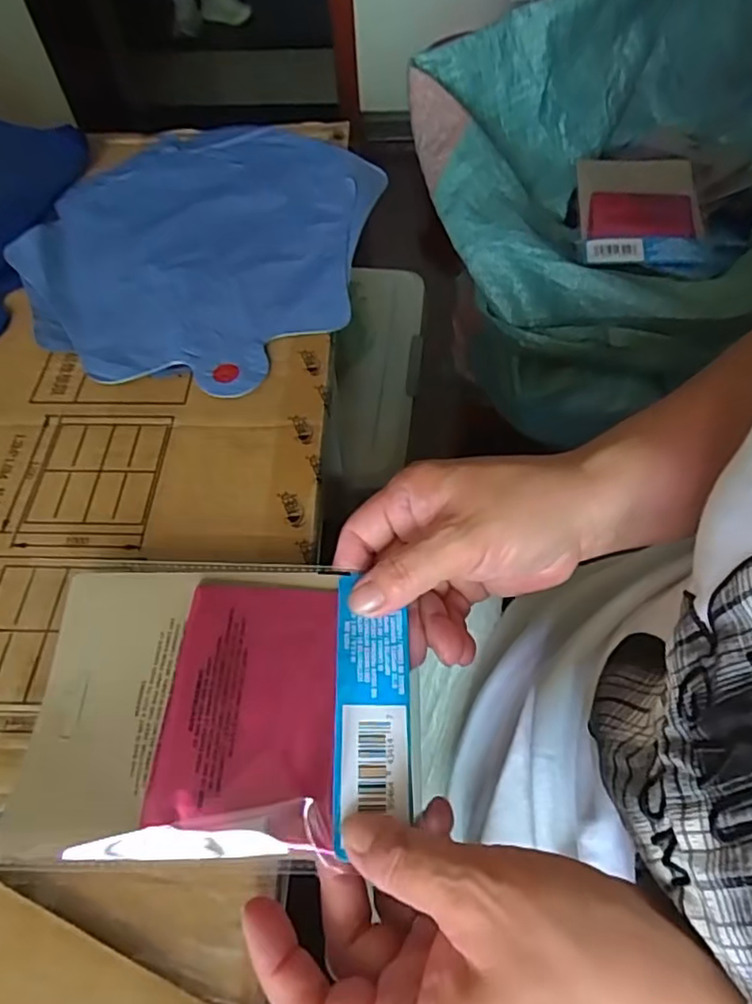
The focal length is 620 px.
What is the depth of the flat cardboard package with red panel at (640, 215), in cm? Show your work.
Opposite edges: (578, 212), (700, 212)
Actual span: about 12.1 cm
Span in pixels = 700 - 578 = 122 px
Depth = focal length * actual span / span in pixels = 620 * 12.1 / 122 = 61.5 cm
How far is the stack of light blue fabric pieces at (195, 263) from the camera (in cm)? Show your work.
Opposite edges: (4, 258), (354, 258)
Actual span: about 24.4 cm
Span in pixels = 354 - 4 = 350 px
Depth = focal length * actual span / span in pixels = 620 * 24.4 / 350 = 43.2 cm
